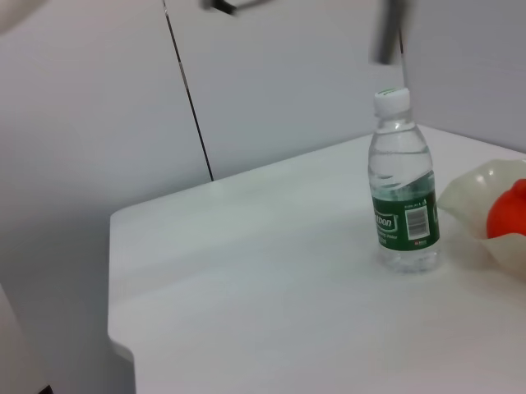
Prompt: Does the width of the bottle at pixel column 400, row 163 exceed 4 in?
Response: No.

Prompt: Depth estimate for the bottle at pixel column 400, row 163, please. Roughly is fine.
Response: Approximately 45 cm.

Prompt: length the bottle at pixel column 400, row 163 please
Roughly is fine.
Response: Approximately 18 cm.

